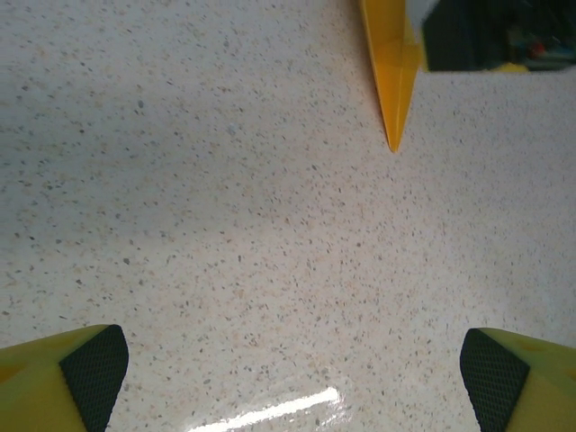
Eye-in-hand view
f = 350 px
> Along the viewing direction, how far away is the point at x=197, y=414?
220 millimeters
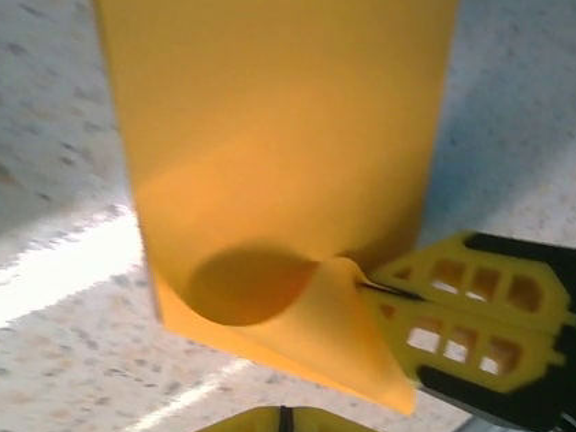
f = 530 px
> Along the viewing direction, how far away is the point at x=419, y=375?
158 millimeters
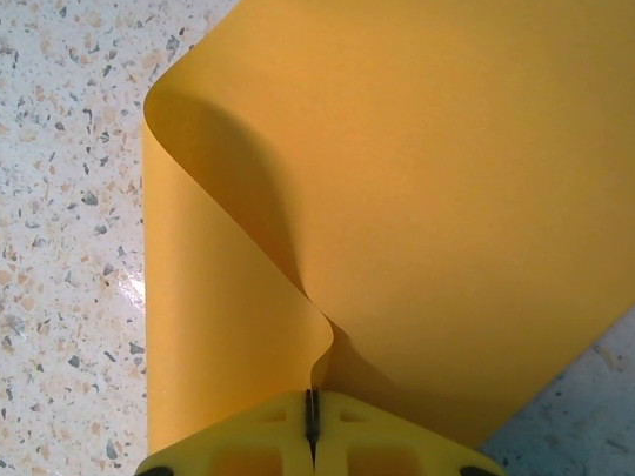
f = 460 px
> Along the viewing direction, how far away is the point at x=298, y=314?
96 millimeters
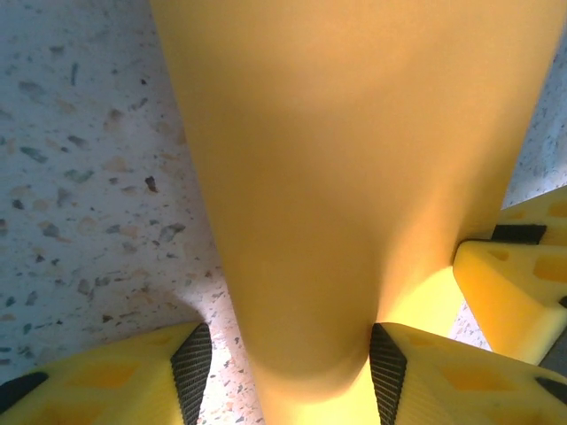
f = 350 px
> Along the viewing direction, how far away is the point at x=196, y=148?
70 millimeters
